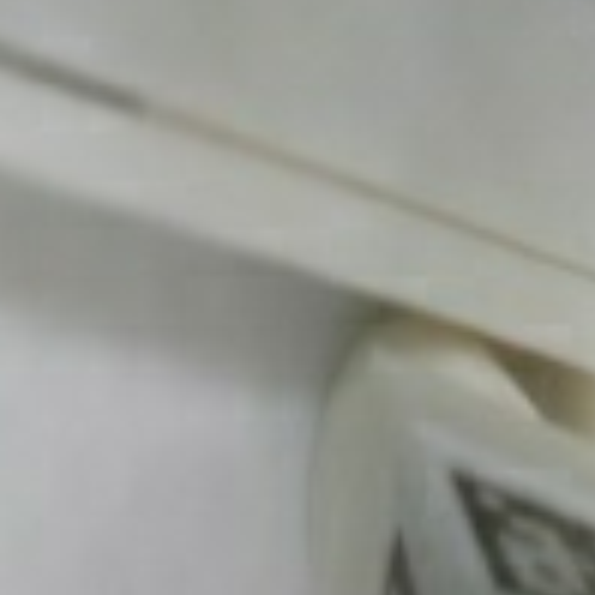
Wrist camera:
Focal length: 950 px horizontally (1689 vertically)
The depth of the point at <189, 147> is 11.0 cm.
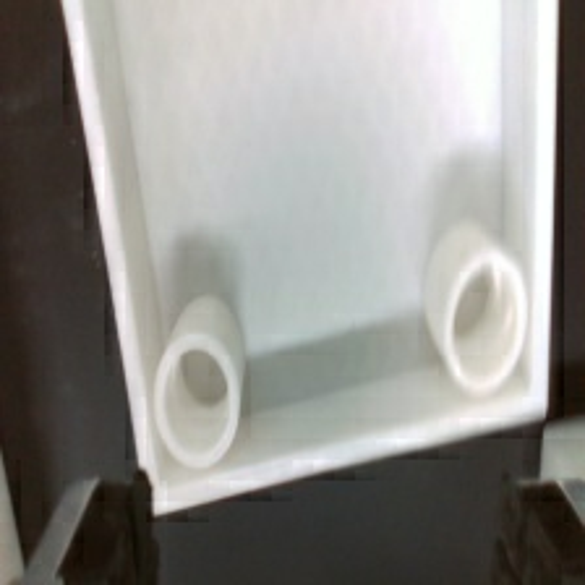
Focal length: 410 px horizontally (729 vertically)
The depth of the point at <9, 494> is 19.3 cm.
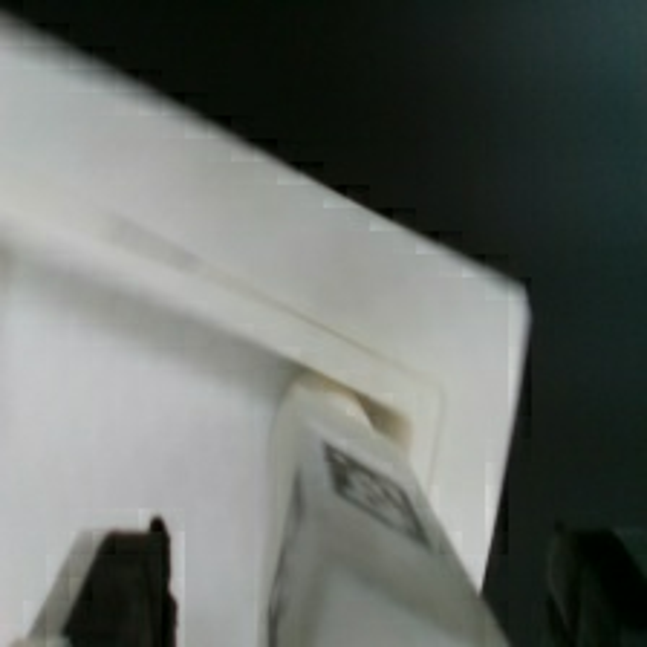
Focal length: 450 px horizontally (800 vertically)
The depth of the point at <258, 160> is 11.3 cm.
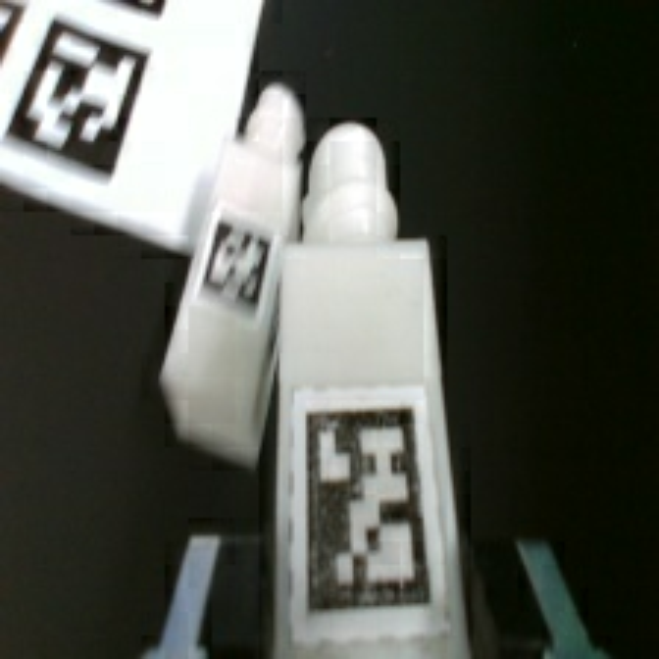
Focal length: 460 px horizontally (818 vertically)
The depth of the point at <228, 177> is 17.3 cm.
